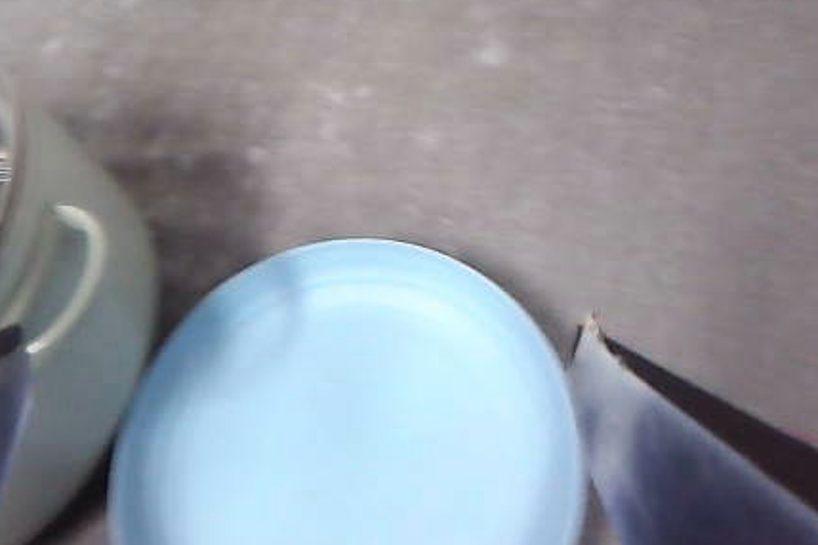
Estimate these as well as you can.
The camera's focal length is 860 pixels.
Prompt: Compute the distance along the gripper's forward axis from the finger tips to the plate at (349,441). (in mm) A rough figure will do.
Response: 197

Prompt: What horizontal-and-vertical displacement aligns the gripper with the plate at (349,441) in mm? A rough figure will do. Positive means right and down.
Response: [22, 171]

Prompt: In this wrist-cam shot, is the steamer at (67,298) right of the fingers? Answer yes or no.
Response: no

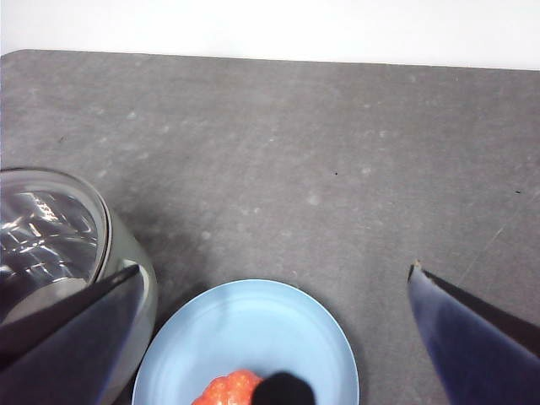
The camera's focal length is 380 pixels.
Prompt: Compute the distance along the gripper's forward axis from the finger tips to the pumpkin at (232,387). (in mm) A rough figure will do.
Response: 114

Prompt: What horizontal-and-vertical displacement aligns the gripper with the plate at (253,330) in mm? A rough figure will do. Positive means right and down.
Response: [-23, 192]

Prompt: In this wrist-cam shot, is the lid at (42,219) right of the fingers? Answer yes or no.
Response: no

